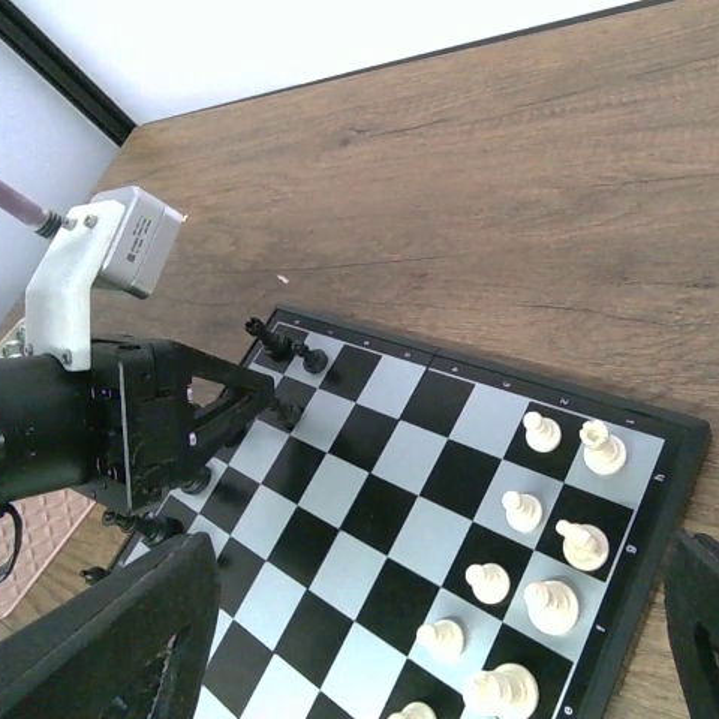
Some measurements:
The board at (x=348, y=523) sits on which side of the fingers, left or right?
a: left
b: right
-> a
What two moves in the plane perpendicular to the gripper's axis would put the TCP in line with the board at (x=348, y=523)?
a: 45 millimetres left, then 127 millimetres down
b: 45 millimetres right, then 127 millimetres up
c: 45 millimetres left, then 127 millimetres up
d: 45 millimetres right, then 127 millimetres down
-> a
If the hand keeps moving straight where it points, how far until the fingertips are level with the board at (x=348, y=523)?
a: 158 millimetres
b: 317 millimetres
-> a
